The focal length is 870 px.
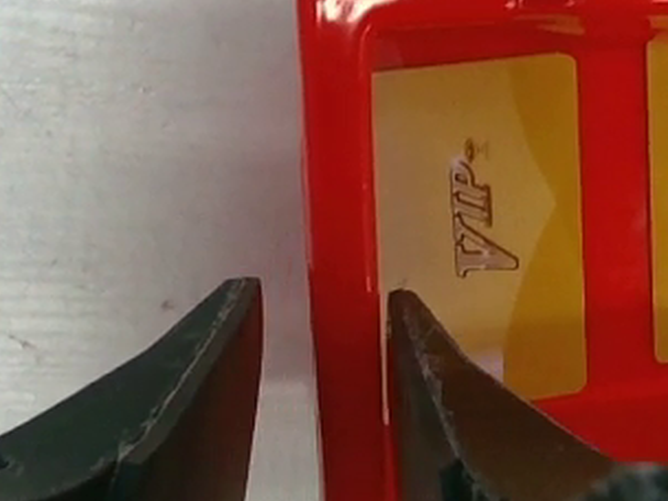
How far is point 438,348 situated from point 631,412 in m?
0.128

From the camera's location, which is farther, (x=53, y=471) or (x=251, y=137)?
(x=251, y=137)

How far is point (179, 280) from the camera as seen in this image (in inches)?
7.96

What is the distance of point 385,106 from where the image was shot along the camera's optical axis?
19.6 centimetres

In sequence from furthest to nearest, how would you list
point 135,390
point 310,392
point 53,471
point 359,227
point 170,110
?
point 310,392
point 170,110
point 359,227
point 135,390
point 53,471

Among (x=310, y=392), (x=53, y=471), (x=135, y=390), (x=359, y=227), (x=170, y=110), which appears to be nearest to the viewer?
(x=53, y=471)

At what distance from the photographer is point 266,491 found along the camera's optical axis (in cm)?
22.0

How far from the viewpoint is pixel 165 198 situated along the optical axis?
197 mm

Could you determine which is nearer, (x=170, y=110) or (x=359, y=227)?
(x=359, y=227)

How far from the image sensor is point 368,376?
0.131 m

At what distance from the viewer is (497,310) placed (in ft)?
0.700

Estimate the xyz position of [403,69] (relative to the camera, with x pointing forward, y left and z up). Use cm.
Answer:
(19.4, -1.6, 4.1)

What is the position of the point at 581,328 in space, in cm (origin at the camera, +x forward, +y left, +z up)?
(21.8, -6.2, -2.0)

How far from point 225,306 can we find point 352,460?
3.0 cm

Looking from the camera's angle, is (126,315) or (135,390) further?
(126,315)

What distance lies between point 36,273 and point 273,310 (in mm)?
55

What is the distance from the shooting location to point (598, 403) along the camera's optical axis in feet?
0.729

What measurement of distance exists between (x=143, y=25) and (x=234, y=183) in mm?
40

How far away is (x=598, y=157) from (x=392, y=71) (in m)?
0.056

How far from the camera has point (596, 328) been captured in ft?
0.722

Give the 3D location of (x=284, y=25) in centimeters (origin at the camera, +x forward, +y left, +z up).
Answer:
(19.1, 1.1, 5.0)

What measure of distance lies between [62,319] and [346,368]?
9.5 cm

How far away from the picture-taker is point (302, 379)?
0.213 metres
